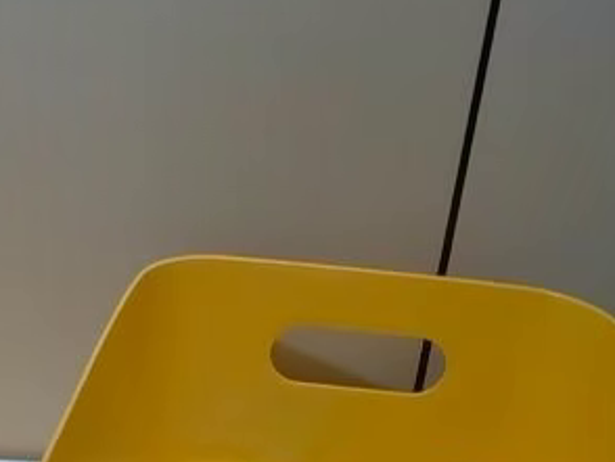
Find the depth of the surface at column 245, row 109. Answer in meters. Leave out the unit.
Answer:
0.354
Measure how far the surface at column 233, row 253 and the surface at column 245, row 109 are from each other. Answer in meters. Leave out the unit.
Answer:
0.065
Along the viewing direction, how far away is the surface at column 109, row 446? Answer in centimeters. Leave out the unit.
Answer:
30.7
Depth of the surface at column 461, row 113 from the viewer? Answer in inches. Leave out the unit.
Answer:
14.5
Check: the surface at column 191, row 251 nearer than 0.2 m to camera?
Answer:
No.
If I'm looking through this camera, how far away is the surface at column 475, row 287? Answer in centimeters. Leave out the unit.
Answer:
37.5
